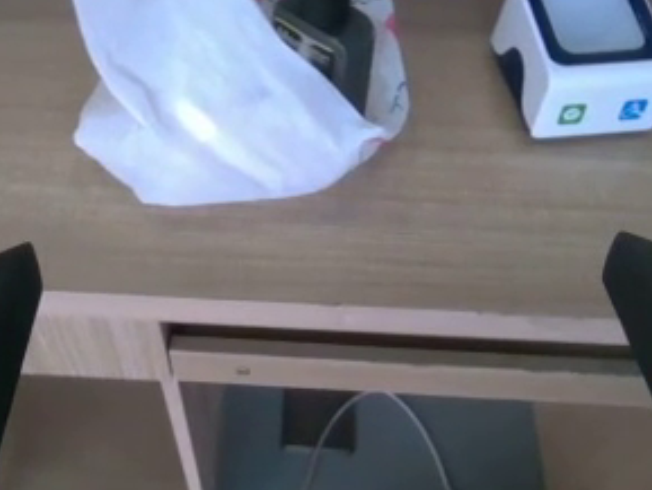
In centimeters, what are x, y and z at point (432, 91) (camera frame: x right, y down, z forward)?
(7.5, -11.2, 57.6)

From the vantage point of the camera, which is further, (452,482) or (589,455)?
(452,482)

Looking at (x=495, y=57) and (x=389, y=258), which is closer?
(x=389, y=258)

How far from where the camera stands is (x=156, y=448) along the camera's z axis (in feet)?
3.193

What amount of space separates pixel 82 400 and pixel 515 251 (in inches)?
28.21

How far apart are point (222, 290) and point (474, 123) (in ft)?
0.750

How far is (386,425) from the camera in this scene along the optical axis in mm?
1144

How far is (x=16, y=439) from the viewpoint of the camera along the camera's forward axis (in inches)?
37.54

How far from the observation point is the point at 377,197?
506 mm

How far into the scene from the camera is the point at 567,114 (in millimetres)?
532

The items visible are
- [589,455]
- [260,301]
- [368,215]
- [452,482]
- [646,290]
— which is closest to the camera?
[646,290]

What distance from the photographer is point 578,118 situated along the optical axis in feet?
1.763

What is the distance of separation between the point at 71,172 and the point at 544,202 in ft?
1.034

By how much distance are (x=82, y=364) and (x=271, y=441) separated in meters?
0.611

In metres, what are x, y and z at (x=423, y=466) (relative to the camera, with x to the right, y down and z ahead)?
(0.139, 0.327, 1.111)

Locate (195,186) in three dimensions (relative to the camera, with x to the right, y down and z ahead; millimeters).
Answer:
(-82, -35, 464)

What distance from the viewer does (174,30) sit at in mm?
445

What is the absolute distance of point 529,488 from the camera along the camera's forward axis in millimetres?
1108

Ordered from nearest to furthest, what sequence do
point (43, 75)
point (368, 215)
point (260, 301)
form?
point (260, 301)
point (368, 215)
point (43, 75)

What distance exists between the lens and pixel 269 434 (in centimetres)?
111.8

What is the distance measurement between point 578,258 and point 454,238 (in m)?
0.077

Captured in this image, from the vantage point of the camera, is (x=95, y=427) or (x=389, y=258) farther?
(x=95, y=427)

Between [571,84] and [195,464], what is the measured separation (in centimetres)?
50.1
